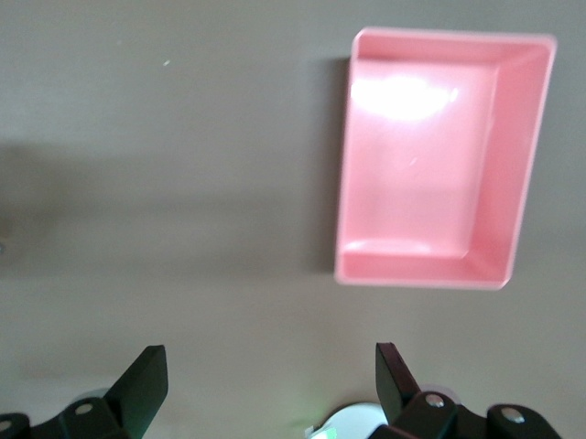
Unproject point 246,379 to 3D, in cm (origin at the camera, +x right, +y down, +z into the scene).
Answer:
(-8.8, 28.7, 63.9)

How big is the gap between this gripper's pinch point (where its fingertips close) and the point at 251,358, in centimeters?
50.5

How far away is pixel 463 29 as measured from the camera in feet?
1.65

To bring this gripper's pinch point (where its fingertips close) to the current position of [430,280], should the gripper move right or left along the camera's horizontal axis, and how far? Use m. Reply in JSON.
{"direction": "right", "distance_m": 0.199}

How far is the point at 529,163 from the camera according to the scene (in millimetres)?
455

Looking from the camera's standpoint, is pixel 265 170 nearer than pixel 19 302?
Yes

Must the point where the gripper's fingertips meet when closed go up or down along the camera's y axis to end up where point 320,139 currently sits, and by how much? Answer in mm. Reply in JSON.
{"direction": "up", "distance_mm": 183}

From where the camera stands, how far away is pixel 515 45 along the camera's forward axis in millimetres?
434

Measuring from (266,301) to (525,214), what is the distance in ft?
1.46

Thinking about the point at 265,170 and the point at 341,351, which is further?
the point at 341,351

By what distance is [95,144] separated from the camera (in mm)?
540

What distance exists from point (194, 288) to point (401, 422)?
1.786 ft

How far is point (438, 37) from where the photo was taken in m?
0.42

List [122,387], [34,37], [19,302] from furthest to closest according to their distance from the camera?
[19,302], [34,37], [122,387]

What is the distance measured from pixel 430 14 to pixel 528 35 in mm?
145

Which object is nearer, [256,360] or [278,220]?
[278,220]

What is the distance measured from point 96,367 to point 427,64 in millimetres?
749

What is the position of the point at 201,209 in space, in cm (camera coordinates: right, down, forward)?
(-14.8, -1.8, 56.4)

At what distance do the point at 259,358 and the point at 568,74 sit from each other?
26.14 inches

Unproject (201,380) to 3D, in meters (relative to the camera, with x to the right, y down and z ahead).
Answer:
(-0.170, 0.289, 0.640)

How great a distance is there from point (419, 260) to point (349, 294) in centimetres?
12.8

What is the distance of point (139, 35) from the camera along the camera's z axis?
0.50m

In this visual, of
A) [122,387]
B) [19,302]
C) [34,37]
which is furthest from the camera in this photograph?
[19,302]

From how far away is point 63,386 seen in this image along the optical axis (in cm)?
64.4

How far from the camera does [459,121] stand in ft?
1.74

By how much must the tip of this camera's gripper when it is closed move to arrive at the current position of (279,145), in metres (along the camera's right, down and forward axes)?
(-0.013, -0.174, 0.376)

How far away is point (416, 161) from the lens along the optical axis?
1.785 ft
